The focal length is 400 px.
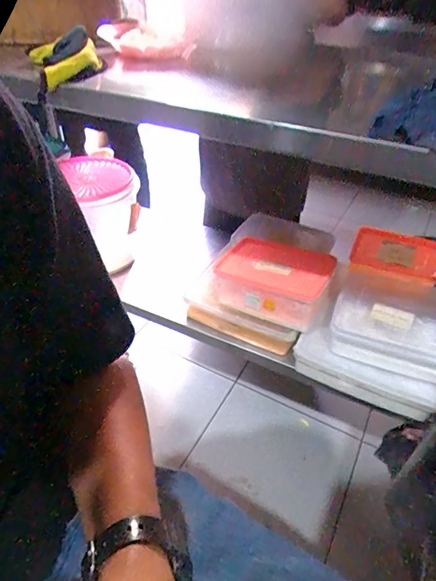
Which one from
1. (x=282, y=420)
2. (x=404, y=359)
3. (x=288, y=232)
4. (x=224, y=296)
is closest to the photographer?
(x=404, y=359)

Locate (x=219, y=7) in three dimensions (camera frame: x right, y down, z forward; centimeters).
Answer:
(0.3, -50.2, 70.8)

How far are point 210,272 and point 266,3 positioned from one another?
50.1cm

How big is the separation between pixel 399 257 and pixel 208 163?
0.594 metres

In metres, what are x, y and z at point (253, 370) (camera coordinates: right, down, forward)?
(0.111, 0.250, 1.245)

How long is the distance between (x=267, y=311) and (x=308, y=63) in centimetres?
48.3

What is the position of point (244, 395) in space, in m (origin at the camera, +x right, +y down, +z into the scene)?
(0.081, 0.325, 1.232)

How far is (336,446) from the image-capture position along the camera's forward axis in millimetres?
1111

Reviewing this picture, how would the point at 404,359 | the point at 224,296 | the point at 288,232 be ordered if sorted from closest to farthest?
1. the point at 404,359
2. the point at 224,296
3. the point at 288,232

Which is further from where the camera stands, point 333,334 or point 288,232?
point 288,232

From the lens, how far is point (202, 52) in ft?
2.596

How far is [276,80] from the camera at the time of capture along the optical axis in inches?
23.72

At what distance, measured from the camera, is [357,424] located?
1135 millimetres

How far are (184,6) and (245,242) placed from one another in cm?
50.9

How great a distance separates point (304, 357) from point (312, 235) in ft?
1.165

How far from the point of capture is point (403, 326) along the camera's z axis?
798mm

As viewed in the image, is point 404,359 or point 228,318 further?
point 228,318

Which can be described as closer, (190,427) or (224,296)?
(224,296)

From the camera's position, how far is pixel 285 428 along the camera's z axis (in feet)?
3.837

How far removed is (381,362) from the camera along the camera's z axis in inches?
30.44

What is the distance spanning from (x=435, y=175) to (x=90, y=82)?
535 mm

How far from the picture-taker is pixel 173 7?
0.815 m

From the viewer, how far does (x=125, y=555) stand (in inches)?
9.25
